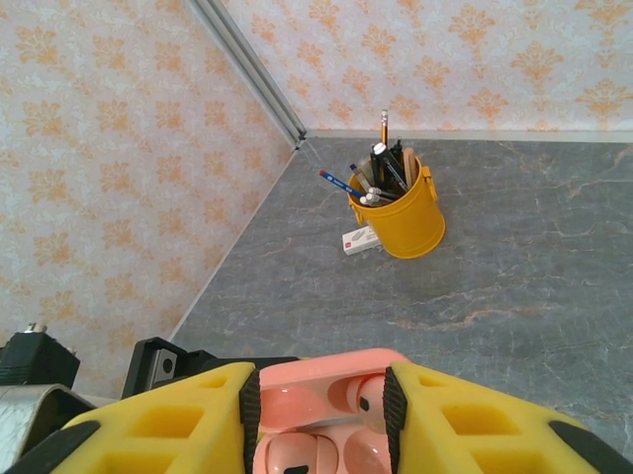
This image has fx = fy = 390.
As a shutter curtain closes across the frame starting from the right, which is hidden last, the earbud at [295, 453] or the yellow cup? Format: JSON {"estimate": "the earbud"}
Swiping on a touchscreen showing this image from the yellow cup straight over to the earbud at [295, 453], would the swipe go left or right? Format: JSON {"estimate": "left"}
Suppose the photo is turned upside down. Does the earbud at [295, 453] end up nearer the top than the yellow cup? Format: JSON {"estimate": "yes"}
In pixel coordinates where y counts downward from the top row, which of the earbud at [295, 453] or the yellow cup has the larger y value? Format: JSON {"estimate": "the earbud"}
